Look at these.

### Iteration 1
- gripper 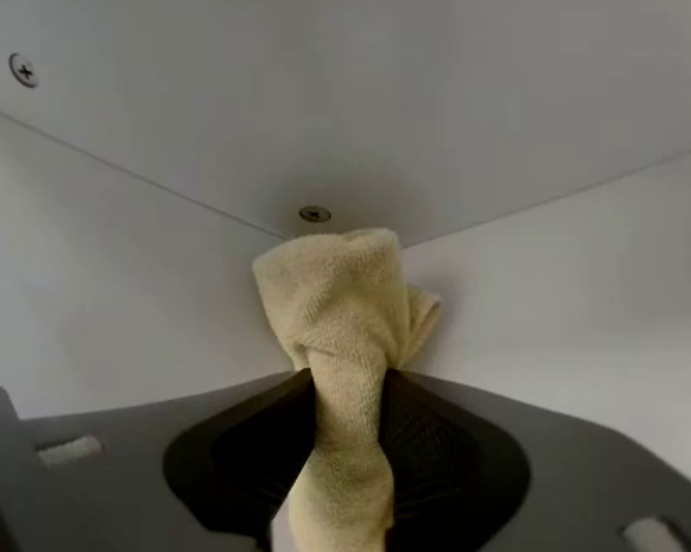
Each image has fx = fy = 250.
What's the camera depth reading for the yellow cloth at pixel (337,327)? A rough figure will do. 4 inches.
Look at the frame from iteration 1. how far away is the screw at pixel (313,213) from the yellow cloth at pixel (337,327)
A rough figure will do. 2 inches.
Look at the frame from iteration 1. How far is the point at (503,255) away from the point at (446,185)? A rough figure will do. 2 inches.

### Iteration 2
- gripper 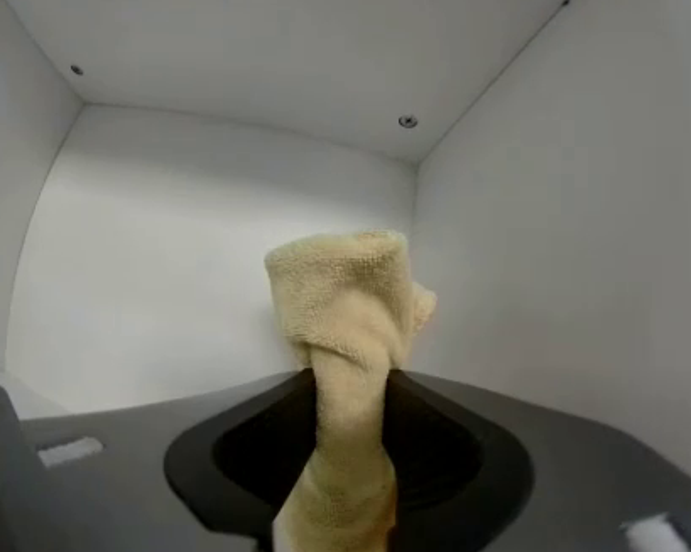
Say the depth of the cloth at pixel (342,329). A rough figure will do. 4 inches.
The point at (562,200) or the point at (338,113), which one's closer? The point at (562,200).
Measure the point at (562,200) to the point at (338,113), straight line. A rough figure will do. 7 inches.
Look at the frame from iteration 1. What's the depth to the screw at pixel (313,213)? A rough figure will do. 4 inches.
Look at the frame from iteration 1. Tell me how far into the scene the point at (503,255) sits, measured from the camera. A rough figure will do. 4 inches.
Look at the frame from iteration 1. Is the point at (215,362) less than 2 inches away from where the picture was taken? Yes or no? No.
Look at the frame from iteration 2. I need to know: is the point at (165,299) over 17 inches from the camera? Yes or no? No.
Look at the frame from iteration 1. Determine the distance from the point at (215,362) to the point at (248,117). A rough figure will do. 4 inches.
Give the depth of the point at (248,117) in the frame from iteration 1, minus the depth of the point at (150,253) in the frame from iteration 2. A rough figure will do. -5 inches.
